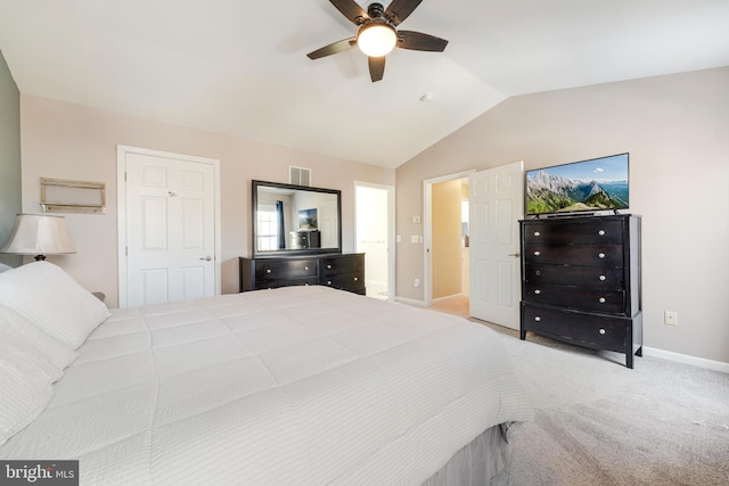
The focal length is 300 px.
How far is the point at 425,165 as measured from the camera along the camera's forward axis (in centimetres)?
489

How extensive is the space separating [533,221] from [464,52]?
1.80m

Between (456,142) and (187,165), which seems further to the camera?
(456,142)

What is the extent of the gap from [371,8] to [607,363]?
3392 millimetres

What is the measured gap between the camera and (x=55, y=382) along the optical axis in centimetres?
87

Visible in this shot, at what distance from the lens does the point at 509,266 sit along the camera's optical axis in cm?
365

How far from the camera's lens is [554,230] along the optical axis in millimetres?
2988

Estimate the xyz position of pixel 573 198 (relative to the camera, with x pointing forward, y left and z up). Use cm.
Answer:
(310, -216, 46)

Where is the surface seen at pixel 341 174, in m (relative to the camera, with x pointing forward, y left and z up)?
(4.67, 0.36, 1.06)

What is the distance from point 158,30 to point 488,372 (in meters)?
3.12

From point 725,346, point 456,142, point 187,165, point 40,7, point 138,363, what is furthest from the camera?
point 456,142

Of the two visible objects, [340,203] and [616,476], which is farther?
[340,203]

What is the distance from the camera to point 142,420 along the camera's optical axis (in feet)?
2.31

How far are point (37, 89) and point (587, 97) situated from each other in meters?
5.16

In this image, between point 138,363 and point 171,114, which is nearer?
point 138,363

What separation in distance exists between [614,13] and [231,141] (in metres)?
3.68

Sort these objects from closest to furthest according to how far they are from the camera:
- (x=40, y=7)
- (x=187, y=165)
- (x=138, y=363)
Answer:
(x=138, y=363) < (x=40, y=7) < (x=187, y=165)

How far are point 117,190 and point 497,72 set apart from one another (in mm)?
4027

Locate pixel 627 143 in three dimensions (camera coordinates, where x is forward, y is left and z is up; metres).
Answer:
(2.92, -2.56, 0.97)

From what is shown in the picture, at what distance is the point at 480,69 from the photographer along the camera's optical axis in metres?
3.14

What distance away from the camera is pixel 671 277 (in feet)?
8.95

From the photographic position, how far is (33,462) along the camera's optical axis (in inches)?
22.5

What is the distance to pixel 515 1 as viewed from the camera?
6.74 ft
